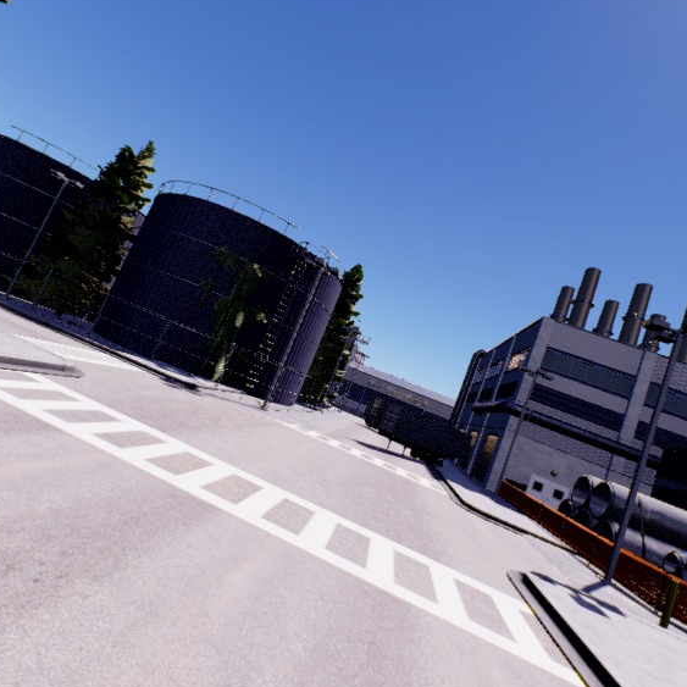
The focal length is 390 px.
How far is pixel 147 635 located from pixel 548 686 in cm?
580

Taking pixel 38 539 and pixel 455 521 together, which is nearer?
pixel 38 539

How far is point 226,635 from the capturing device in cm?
415

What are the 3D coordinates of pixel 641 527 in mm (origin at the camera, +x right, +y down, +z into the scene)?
(13956, 8655, 18667)

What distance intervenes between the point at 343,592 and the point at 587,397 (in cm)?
3254

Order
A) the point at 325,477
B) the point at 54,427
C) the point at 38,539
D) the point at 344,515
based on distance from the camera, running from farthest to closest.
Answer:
the point at 325,477
the point at 344,515
the point at 54,427
the point at 38,539

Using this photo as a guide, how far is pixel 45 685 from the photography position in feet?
9.45

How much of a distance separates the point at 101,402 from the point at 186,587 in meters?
8.56

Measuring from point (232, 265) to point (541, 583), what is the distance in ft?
83.4

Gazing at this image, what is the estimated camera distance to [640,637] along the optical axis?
356 inches

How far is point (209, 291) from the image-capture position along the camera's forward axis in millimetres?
27929

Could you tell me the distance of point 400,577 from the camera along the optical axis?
7.56 m

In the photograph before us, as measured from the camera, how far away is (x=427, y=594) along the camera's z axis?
7289mm

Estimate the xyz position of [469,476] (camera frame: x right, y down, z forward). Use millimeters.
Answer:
(11981, 12740, 37697)

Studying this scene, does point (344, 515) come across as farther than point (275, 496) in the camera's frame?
Yes

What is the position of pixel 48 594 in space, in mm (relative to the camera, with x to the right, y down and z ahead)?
(-2848, 2420, 3702)

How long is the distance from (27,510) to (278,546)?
3.72 metres

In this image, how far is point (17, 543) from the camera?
4.21 metres

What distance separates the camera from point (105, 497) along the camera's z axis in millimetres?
5975

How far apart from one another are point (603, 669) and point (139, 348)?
28439mm

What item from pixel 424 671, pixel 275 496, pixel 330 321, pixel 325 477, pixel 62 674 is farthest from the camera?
pixel 330 321

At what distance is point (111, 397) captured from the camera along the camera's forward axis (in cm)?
1237

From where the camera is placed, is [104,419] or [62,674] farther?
[104,419]
